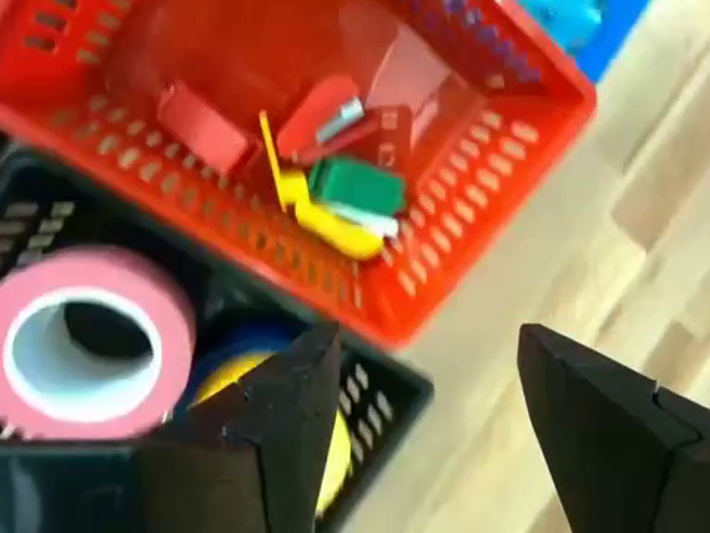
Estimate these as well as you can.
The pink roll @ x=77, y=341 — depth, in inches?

The pink roll @ x=77, y=341 sits 7.7 inches from the camera.

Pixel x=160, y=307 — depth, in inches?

Pixel x=160, y=307 sits 6.1 inches from the camera.

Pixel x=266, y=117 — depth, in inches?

Pixel x=266, y=117 sits 7.6 inches from the camera.

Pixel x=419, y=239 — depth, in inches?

Pixel x=419, y=239 sits 7.5 inches from the camera.

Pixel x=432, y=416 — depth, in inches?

Pixel x=432, y=416 sits 9.7 inches from the camera.

